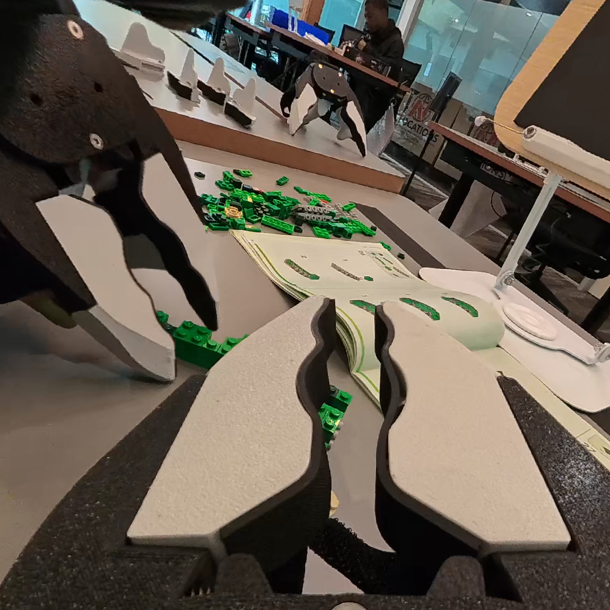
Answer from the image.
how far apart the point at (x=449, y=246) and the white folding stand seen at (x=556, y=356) ~258 millimetres
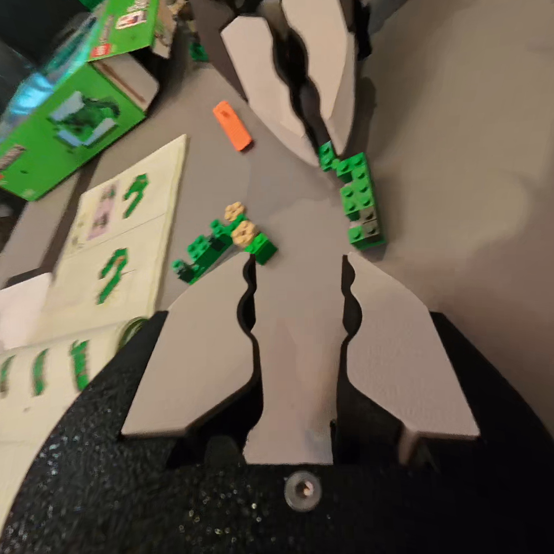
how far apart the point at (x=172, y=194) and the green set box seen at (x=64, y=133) ~236 millimetres
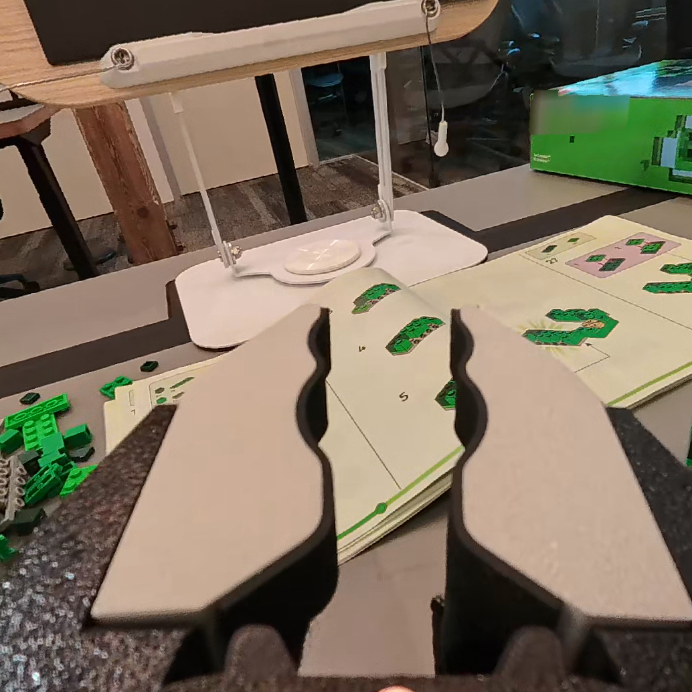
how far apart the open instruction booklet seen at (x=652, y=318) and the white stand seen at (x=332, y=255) ~236 millimetres
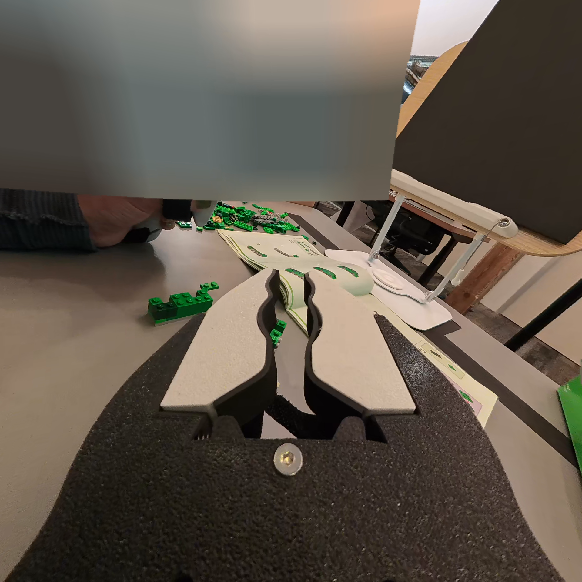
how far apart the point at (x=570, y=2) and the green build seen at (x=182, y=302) ~588 millimetres
